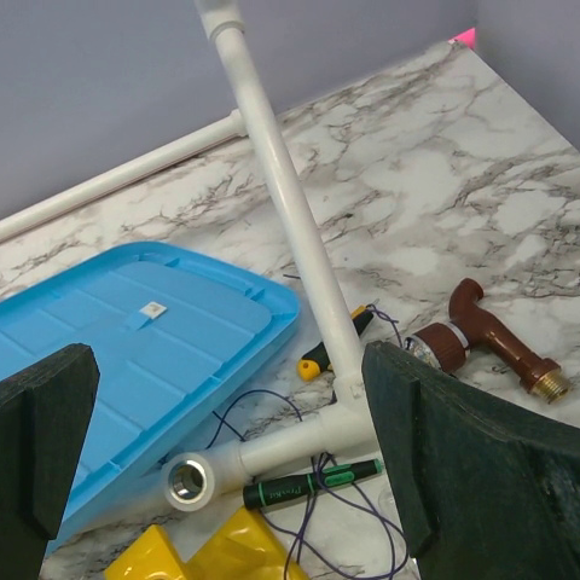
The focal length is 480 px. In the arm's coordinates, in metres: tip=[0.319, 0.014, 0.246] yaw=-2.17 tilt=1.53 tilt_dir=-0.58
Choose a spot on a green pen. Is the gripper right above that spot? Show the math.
Green pen: pixel (262, 494)
Where the gripper would land: (356, 514)
Gap right in the picture ~ -0.060 m
Gap up in the picture ~ 0.015 m
Picture right, in the arm's axes = (cos(yaw), sin(yaw)) = (cos(-2.17), sin(-2.17)) = (-0.564, -0.826)
Picture up, in the arm's axes = (-sin(yaw), cos(yaw)) = (0.826, -0.564)
Move = gap right * picture right + gap up * picture up = -0.060 * (-0.564, -0.826) + 0.015 * (0.826, -0.564) = (0.046, 0.041) m
Target = tip + move = (0.319, 0.014) + (0.046, 0.041) = (0.365, 0.055) m
Length of the move = sqrt(0.046**2 + 0.041**2) = 0.062 m
Lined up (within 0.02 m)? 0.062 >= 0.02, so no
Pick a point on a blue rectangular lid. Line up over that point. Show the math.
Blue rectangular lid: pixel (179, 325)
Where the gripper would land: (356, 514)
Gap right in the picture ~ -0.119 m
Gap up in the picture ~ 0.150 m
Picture right, in the arm's axes = (cos(yaw), sin(yaw)) = (cos(-2.17), sin(-2.17)) = (-0.564, -0.826)
Picture up, in the arm's axes = (-sin(yaw), cos(yaw)) = (0.826, -0.564)
Move = gap right * picture right + gap up * picture up = -0.119 * (-0.564, -0.826) + 0.150 * (0.826, -0.564) = (0.191, 0.014) m
Target = tip + move = (0.319, 0.014) + (0.191, 0.014) = (0.510, 0.028) m
Length of the move = sqrt(0.191**2 + 0.014**2) = 0.192 m
Lined up already (within 0.02 m)? 0.192 >= 0.02, so no
